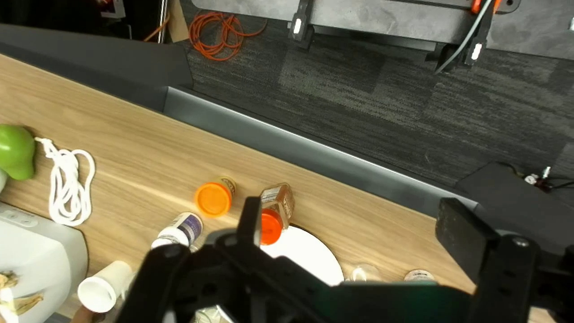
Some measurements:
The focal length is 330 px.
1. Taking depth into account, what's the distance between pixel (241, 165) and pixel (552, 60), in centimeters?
Roughly 148 cm in a straight line.
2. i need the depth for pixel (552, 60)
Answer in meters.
I'd estimate 1.33 m.
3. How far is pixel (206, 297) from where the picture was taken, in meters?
Somewhere near 0.11 m.
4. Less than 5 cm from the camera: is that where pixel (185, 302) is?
No
